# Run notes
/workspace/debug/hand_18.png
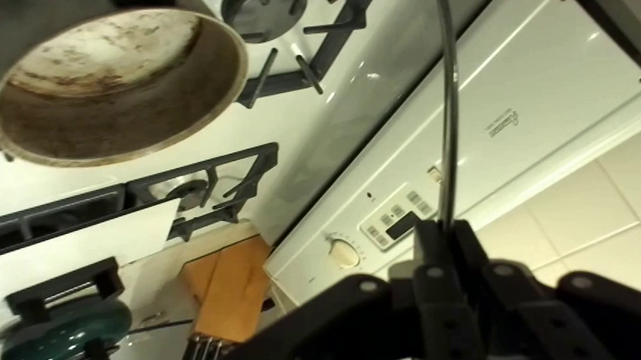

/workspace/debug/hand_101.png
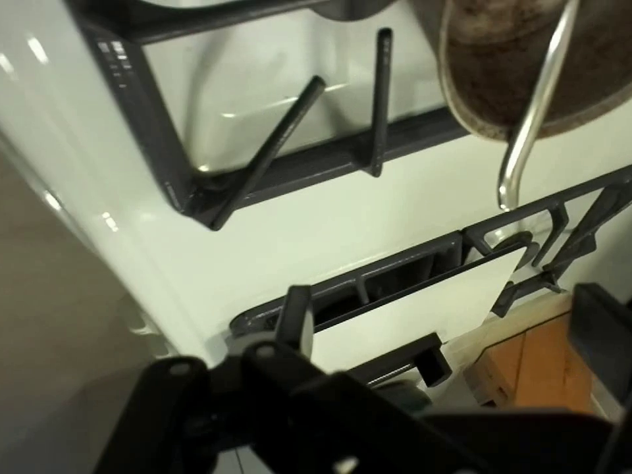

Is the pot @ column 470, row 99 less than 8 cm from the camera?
Nope.
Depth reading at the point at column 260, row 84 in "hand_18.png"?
Roughly 54.8 cm.
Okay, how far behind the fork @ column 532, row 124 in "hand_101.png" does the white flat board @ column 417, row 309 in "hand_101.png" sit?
Roughly 28.5 cm.
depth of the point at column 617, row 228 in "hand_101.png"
Roughly 58.7 cm.
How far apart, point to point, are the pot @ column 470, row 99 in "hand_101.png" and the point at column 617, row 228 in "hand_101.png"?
Roughly 50.6 cm.
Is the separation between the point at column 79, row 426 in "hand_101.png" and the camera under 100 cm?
Nope.
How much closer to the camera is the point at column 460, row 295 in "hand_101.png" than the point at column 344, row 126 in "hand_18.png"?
17.1 cm.
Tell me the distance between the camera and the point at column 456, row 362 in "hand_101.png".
Roughly 87.3 cm.
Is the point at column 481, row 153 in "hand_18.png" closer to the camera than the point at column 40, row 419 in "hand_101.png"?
Yep.
